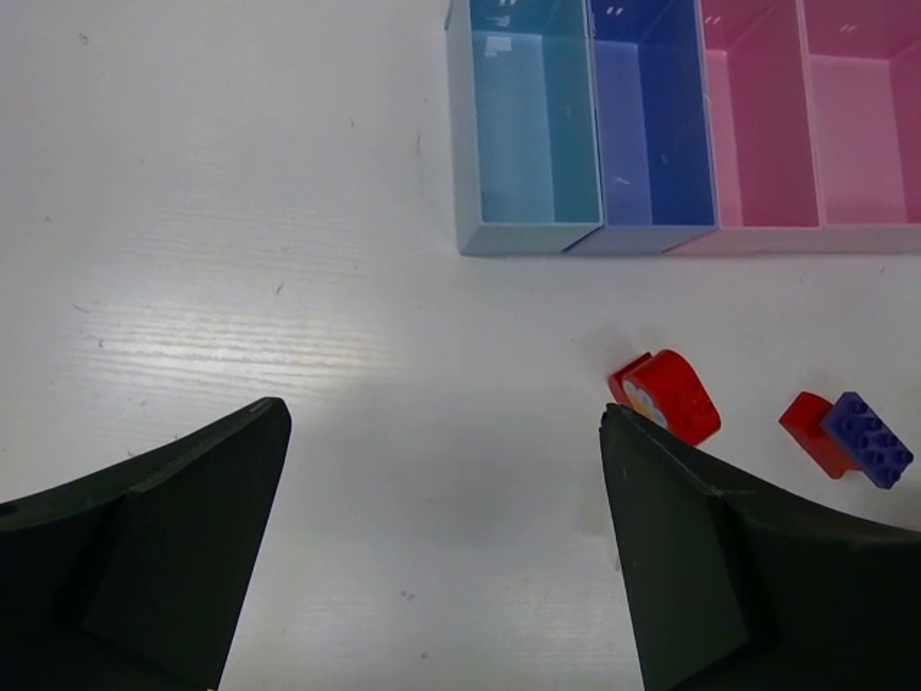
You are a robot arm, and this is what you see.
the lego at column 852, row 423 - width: 0.03m
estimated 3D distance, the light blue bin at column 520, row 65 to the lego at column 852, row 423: 0.33m
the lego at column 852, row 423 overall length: 0.06m
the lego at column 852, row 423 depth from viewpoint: 0.37m
